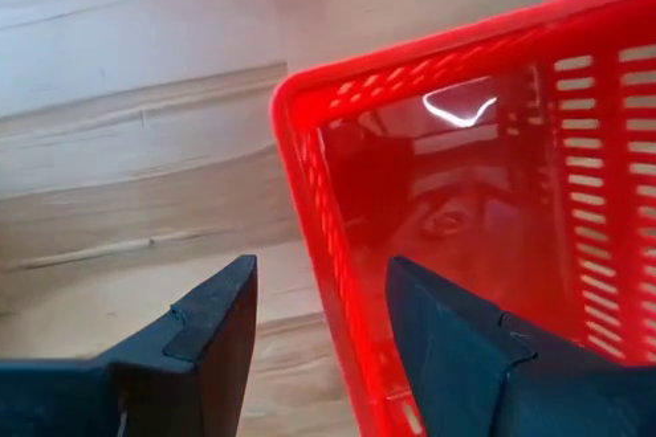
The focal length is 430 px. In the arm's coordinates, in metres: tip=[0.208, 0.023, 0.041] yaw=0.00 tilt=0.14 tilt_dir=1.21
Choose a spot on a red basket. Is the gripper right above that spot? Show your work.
Red basket: at (500, 225)
Going straight down, the gripper lands at: (308, 215)
Error right in the picture ≈ 0.076 m
Error up in the picture ≈ -0.004 m
Picture right, in the arm's axes = (cos(yaw), sin(yaw)) = (cos(0.00), sin(0.00)) = (1.000, 0.000)
Picture up, in the arm's axes = (-sin(yaw), cos(yaw)) = (0.000, 1.000)
Move = error right × picture right + error up × picture up = 0.076 × (1.000, 0.000) + (-0.004) × (0.000, 1.000) = (0.076, -0.004) m
New position = tip + move = (0.208, 0.023) + (0.076, -0.004) = (0.284, 0.019) m
Length of the move = √(0.076² + (-0.004)²) = 0.076 m
Lined up (within 0.02 m)? 0.076 ≥ 0.02, so no
